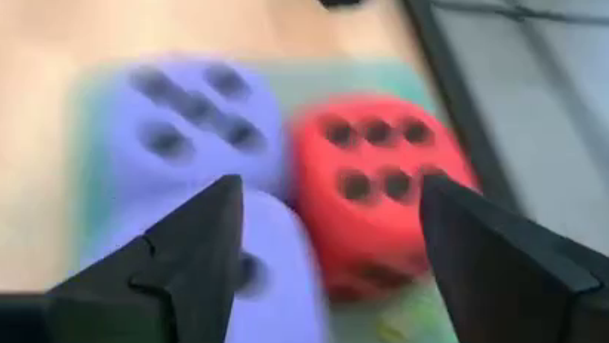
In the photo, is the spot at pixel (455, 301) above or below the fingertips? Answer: In the photo, the spot at pixel (455, 301) is below the fingertips.
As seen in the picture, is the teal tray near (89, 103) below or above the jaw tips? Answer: The teal tray near (89, 103) appears above the jaw tips in the picture.
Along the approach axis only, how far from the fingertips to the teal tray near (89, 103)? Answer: About 19.9 cm, forward only.
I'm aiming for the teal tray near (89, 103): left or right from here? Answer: Left, judging by the image.
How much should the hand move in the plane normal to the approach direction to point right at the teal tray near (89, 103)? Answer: Move 13.3 cm to the left and 4.4 cm down.
